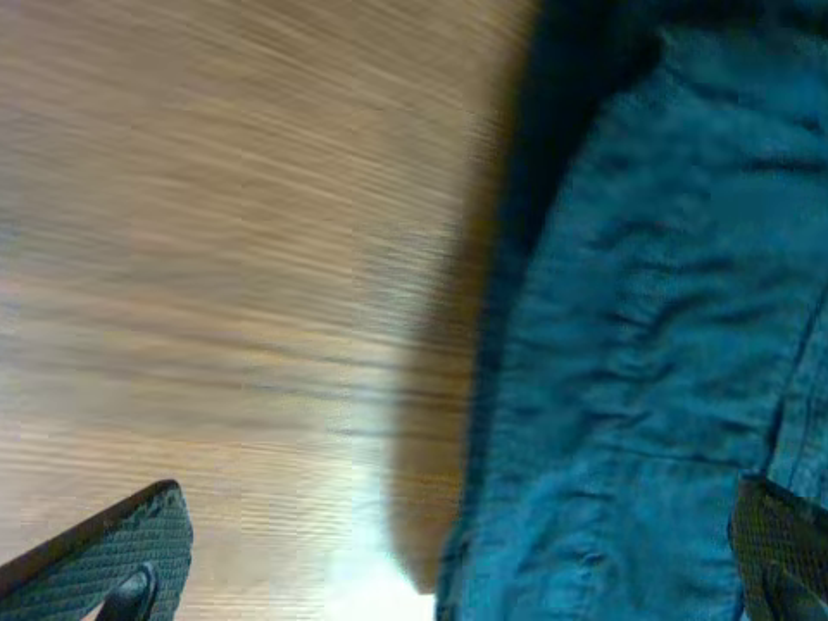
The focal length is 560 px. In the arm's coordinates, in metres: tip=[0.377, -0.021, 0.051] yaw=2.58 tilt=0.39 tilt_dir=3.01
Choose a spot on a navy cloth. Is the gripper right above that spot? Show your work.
Navy cloth: at (751, 299)
Spot straight below the gripper: (378, 368)
Gap right in the image: about 0.134 m
Gap up in the image: about 0.007 m
Image right, in the arm's axes = (cos(yaw), sin(yaw)) = (cos(2.58), sin(2.58)) = (-0.846, 0.533)
Image up, in the arm's axes = (-sin(yaw), cos(yaw)) = (-0.533, -0.846)
Move = gap right * image right + gap up * image up = 0.134 * (-0.846, 0.533) + 0.007 * (-0.533, -0.846) = (-0.117, 0.066) m
Goal = tip + move = (0.377, -0.021) + (-0.117, 0.066) = (0.260, 0.045) m
Length of the move = sqrt((-0.117)^2 + 0.066^2) = 0.134 m
Lined up (within 0.02 m)? 0.134 >= 0.02, so no
